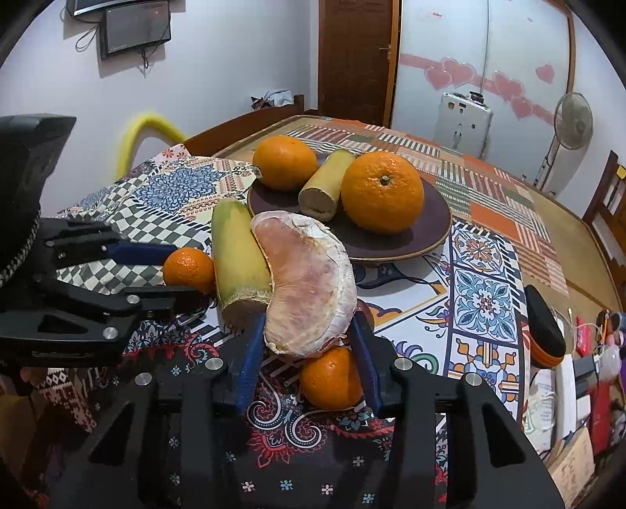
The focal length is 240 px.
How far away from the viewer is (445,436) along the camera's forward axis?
0.092 meters

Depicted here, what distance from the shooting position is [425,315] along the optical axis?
0.152 meters

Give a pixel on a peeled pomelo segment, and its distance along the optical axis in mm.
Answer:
(309, 281), 121 mm

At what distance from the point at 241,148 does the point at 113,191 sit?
0.632m

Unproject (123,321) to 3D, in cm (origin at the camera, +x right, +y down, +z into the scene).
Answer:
(-8.7, 2.9, 8.9)

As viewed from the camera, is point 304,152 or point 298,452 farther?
point 304,152

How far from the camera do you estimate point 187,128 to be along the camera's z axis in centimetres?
122.5

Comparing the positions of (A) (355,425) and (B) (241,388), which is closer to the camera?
(B) (241,388)

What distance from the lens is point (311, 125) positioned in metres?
1.059

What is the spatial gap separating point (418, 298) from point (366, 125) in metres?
1.192

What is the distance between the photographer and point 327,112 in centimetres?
244.7

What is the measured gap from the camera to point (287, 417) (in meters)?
0.106

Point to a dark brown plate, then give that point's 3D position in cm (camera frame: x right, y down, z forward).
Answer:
[430,231], at (10.6, -2.5, 18.5)

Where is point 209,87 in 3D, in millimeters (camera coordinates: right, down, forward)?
(-636, -1147, 1211)

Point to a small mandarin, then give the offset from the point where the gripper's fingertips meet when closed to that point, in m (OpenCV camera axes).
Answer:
(330, 379), offset (0.010, 0.017, -0.031)

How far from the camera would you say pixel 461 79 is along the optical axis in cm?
115.0

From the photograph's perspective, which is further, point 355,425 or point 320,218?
point 320,218

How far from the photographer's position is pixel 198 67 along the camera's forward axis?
1.045m

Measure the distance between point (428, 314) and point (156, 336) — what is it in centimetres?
18.8
